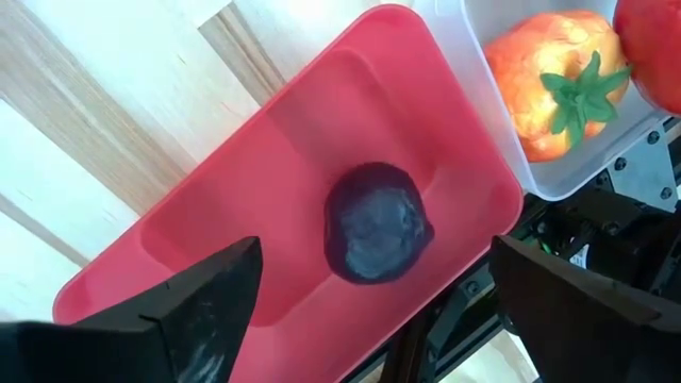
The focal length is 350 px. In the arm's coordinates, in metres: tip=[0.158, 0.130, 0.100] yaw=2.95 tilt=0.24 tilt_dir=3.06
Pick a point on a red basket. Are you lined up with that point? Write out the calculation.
Red basket: at (266, 160)
Where the gripper would land: (319, 167)
Offset right in the image ≈ -0.030 m
Offset up in the image ≈ 0.006 m
Image right, in the arm's axes = (cos(yaw), sin(yaw)) = (cos(2.95), sin(2.95)) = (-0.982, 0.190)
Image up, in the arm's axes = (-sin(yaw), cos(yaw)) = (-0.190, -0.982)
Move = offset right × image right + offset up × image up = -0.030 × (-0.982, 0.190) + 0.006 × (-0.190, -0.982) = (0.028, -0.012) m
Goal = tip + move = (0.158, 0.130) + (0.028, -0.012) = (0.186, 0.118) m
Distance to move = √(0.028² + (-0.012)²) = 0.030 m
Lined up (within 0.02 m)? 0.030 ≥ 0.02, so no
